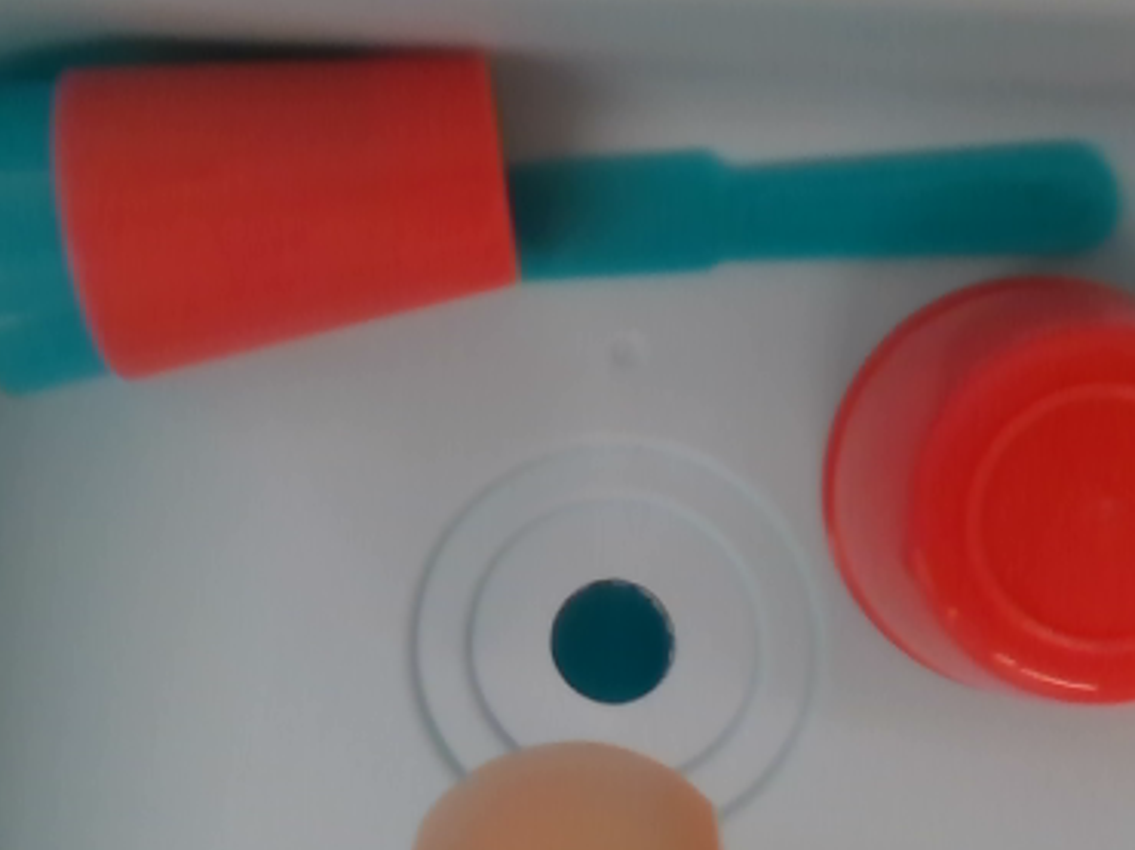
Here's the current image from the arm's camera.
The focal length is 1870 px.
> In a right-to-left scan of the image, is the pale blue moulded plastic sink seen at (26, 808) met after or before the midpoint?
After.
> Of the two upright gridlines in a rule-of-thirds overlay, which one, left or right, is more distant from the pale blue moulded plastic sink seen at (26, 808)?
Right.
